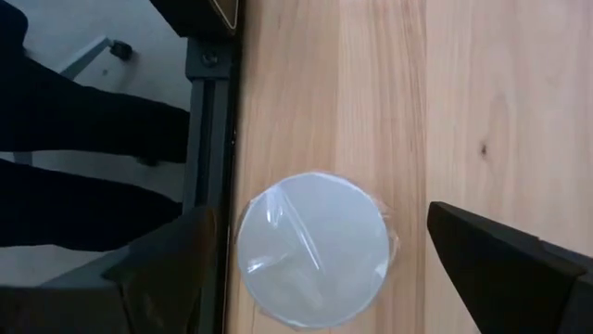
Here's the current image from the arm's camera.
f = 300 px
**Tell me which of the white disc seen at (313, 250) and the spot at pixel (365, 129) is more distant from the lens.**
I think the spot at pixel (365, 129).

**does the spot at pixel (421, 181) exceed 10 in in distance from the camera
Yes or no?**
No

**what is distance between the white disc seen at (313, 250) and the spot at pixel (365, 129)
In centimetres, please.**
I'd say 8.8 cm.

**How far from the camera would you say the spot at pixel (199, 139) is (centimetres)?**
Around 14.9 cm.

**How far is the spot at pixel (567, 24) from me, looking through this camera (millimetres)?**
Depth: 157 mm.

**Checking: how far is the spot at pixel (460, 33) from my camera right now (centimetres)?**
15.7 cm from the camera.

